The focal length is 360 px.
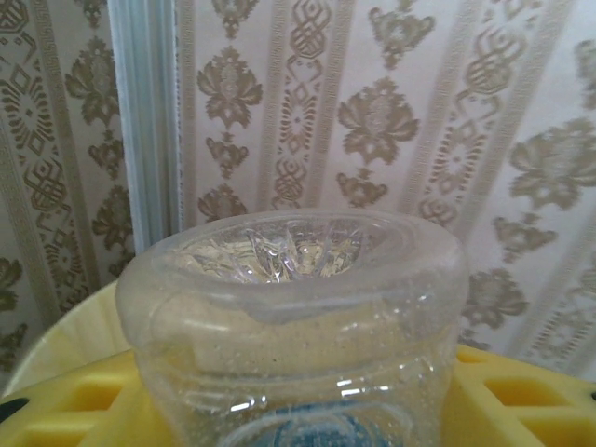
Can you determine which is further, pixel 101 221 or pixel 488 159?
pixel 101 221

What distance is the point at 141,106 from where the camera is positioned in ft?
1.133

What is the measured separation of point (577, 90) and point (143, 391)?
0.311 metres

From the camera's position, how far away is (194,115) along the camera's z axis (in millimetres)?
365

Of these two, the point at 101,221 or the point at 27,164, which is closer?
the point at 27,164

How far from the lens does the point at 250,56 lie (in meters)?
0.318

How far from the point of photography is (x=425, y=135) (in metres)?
0.297

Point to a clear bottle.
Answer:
(298,317)

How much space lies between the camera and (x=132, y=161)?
36.6cm

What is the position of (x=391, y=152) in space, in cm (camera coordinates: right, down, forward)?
(7.8, -6.2, 31.2)

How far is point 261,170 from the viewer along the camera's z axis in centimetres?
36.7

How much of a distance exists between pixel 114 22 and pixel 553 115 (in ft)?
1.159

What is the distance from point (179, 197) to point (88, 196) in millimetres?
99

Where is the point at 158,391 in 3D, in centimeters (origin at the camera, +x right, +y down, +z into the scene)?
(-2.8, 3.3, 7.1)

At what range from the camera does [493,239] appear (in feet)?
1.032

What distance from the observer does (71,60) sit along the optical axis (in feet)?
0.924

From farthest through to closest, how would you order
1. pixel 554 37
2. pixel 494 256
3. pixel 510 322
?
pixel 510 322
pixel 494 256
pixel 554 37
